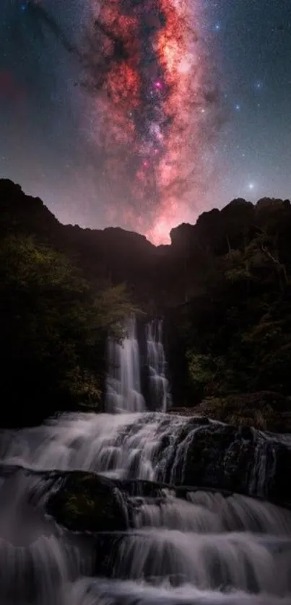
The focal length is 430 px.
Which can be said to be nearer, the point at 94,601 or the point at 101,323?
the point at 94,601

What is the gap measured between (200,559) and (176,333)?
18.0 metres

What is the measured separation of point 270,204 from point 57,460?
808 inches

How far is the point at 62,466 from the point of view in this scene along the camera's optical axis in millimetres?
11125

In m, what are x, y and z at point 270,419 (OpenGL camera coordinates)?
(3.63, -3.39, -12.62)

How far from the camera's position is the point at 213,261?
2894cm

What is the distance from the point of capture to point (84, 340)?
16.6 metres

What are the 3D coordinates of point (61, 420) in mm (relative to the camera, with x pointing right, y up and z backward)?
(-2739, -3828, -14070)

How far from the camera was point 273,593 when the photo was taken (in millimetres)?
6406

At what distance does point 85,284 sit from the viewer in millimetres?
17406

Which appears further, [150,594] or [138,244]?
[138,244]

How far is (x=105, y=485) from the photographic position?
766cm

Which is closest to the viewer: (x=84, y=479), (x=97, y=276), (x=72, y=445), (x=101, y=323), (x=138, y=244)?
(x=84, y=479)

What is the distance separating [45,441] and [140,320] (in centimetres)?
1306

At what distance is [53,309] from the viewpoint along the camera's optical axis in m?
15.0

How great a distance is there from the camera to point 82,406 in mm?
16203

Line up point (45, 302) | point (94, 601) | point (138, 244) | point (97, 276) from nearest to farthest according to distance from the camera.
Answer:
point (94, 601) < point (45, 302) < point (97, 276) < point (138, 244)

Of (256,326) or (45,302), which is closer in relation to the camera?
(45,302)

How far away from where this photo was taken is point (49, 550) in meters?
6.46

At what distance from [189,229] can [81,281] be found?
19.1 m

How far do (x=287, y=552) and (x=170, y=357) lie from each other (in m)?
16.5

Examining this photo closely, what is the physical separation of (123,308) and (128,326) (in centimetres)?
415

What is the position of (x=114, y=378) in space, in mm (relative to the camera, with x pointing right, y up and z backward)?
(-1487, -3648, -20781)
